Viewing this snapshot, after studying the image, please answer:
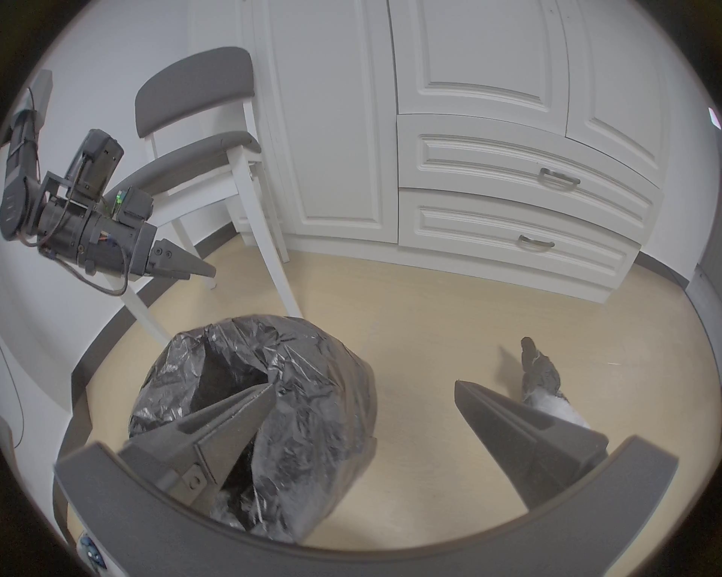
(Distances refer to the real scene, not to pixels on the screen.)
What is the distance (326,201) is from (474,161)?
1.447 ft

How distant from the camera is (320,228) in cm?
67.3

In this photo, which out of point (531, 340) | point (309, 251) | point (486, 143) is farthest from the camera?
point (309, 251)

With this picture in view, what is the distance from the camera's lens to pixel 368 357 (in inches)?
16.40

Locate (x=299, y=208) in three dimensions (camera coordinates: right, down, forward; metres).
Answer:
(-0.215, -0.284, 0.644)

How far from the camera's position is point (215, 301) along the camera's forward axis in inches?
23.95

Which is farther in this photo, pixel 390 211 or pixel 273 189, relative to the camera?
pixel 273 189

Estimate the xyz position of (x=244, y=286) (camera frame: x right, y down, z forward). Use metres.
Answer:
(-0.429, -0.009, 0.658)

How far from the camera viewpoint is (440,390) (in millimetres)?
341

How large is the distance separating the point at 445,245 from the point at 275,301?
547mm

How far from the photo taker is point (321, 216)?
0.64 m

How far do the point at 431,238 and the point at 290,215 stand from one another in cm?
50.2

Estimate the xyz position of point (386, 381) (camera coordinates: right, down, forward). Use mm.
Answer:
(52, 188, 370)

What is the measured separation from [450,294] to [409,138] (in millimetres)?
428

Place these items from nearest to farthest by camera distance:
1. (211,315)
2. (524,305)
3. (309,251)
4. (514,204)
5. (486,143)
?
(486,143) < (514,204) < (524,305) < (211,315) < (309,251)

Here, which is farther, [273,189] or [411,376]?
[273,189]

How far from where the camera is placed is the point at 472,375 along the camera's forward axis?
0.35 meters

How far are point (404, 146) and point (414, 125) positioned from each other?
0.06m

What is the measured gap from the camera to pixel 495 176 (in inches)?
14.26

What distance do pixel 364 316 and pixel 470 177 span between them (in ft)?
1.44

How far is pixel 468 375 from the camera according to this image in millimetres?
356

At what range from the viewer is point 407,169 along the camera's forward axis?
0.44 m
